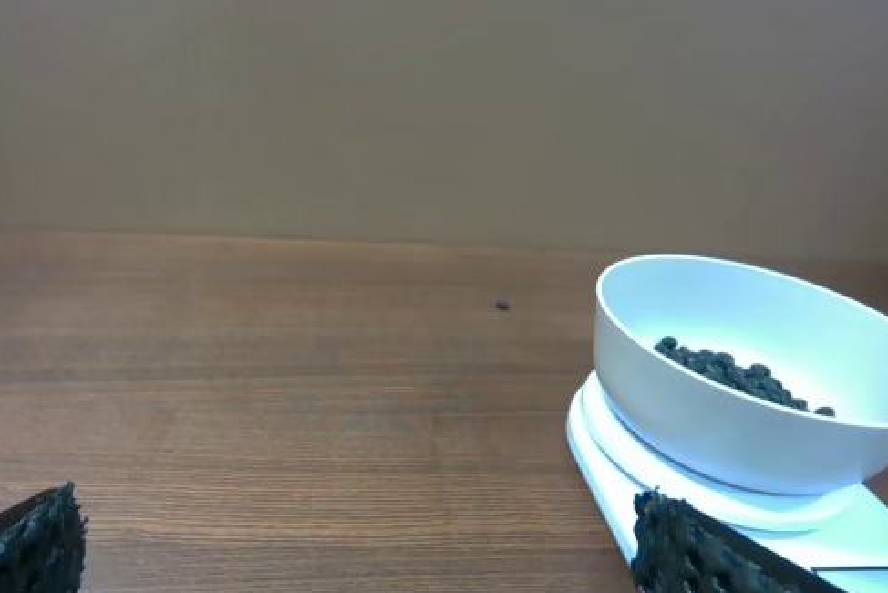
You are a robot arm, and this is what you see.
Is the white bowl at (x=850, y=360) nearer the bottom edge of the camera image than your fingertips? no
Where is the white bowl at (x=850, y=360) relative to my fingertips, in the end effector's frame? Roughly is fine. 28 centimeters to the right; 10 centimeters down; 22 centimeters forward
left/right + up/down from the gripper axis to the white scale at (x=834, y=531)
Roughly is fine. 23 centimeters to the right; 15 centimeters down
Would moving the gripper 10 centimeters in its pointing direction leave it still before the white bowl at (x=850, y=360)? yes
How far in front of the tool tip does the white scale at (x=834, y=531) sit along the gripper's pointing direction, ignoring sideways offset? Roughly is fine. 14 centimeters
